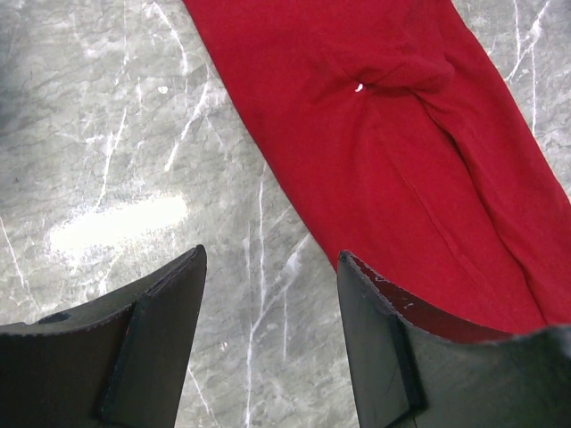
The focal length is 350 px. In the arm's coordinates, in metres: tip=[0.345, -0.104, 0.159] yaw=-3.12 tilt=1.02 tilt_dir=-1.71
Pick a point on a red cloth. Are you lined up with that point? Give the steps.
Red cloth: pixel (415, 169)
Going straight down, the gripper lands at: (234, 256)
Offset right in the picture ≈ 0.168 m
Offset up in the picture ≈ 0.082 m
Picture right, in the arm's axes = (cos(yaw), sin(yaw)) = (cos(-3.12), sin(-3.12)) = (-1.000, -0.022)
Picture up, in the arm's axes = (-sin(yaw), cos(yaw)) = (0.022, -1.000)
Move = offset right × picture right + offset up × picture up = 0.168 × (-1.000, -0.022) + 0.082 × (0.022, -1.000) = (-0.166, -0.086) m
Goal = tip + move = (0.345, -0.104) + (-0.166, -0.086) = (0.179, -0.190) m
Distance to move = √((-0.166)² + (-0.086)²) = 0.187 m
Lined up (within 0.02 m)? 0.187 ≥ 0.02, so no
